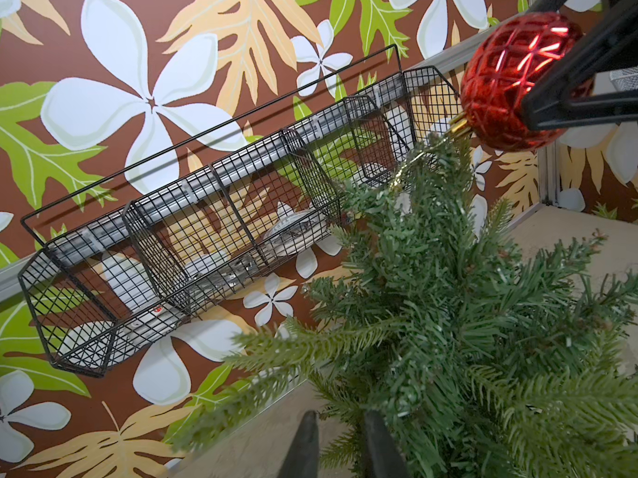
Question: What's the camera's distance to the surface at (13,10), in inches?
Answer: Estimated at 14.4 in.

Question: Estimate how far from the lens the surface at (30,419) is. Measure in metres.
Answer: That's 0.482 m.

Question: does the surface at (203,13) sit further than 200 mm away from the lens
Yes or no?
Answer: Yes.

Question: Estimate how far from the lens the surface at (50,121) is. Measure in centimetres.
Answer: Depth: 39.9 cm.

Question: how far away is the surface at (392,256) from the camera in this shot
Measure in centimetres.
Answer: Roughly 14.9 cm.

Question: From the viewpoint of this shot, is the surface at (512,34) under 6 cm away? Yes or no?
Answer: No.

